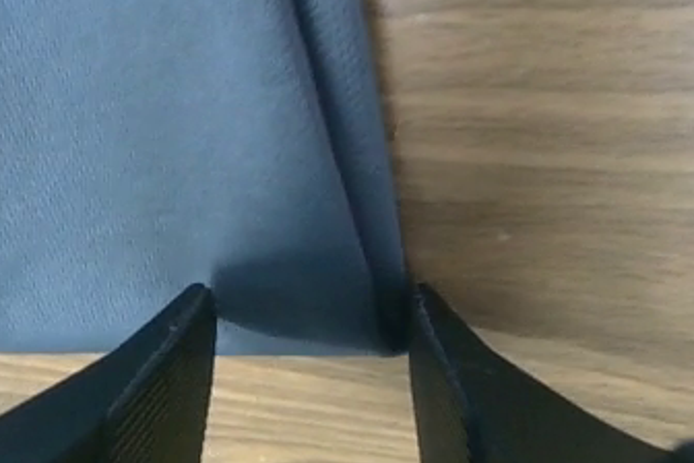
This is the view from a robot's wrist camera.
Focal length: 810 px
Measured from the fingertips, the grey cloth at (25, 71) is 0.065 m away.
